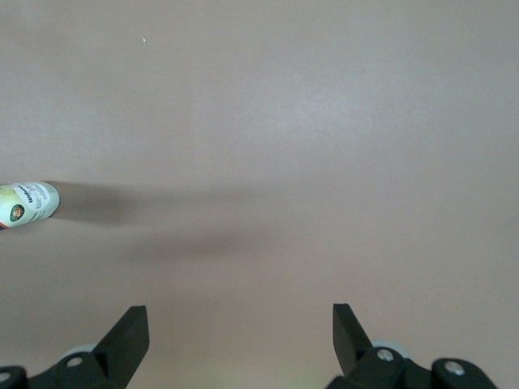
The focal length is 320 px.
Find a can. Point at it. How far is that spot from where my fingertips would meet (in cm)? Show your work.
Where the fingertips would meet: at (240, 309), depth ≈ 16.4 cm
Can: at (27, 204), depth ≈ 52.3 cm
Forward = object depth - fingertip depth = 52.3 - 16.4 = 35.9 cm
Right of the fingertips ≈ -38.2 cm
Down from the fingertips ≈ -4.5 cm
Total distance = sqrt(forward^2 + right^2 + down^2) = sqrt(35.9^2 + (-38.2)^2 + (-4.5)^2) = 52.6 cm
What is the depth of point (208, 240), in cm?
62.0
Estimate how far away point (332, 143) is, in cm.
58.6
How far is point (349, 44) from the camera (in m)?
0.56
